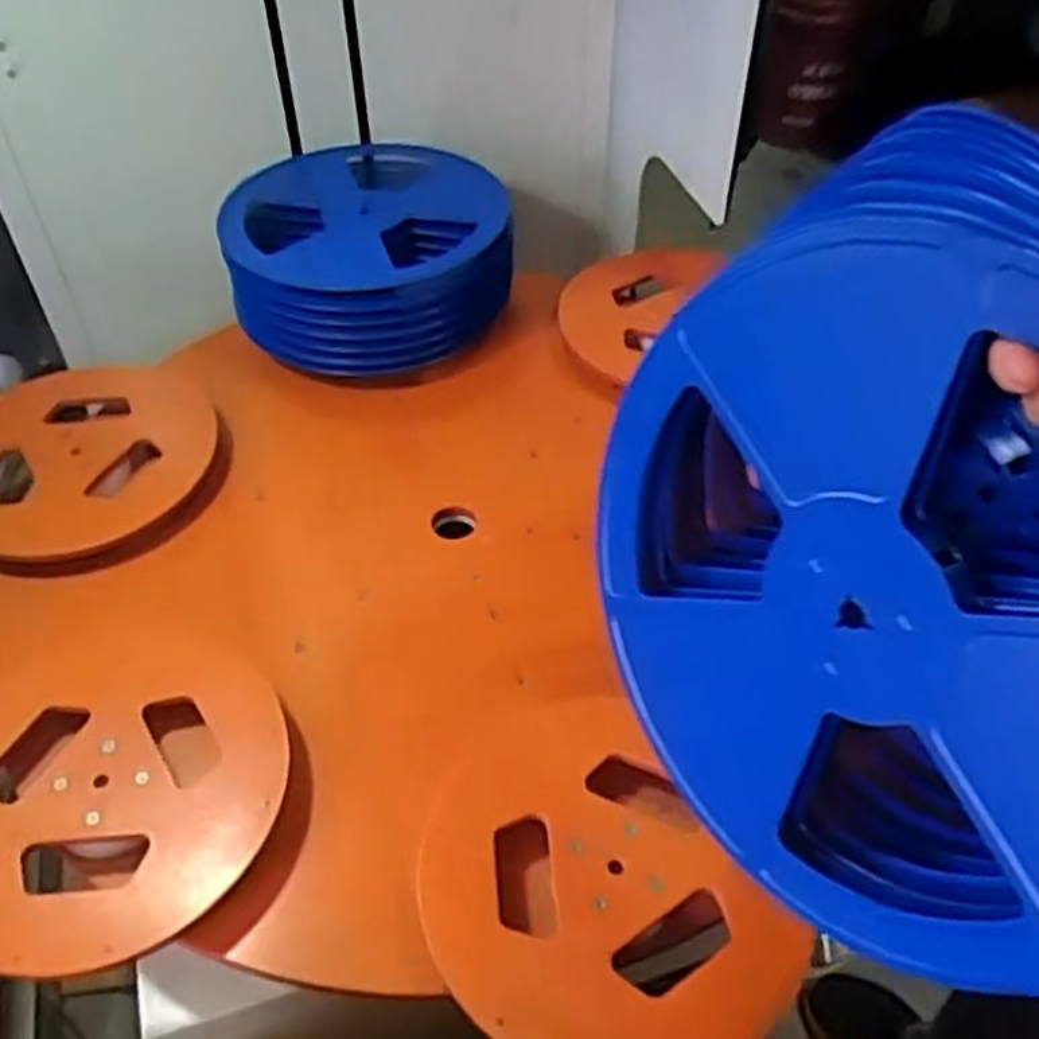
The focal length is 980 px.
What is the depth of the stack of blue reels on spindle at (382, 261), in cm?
115.8
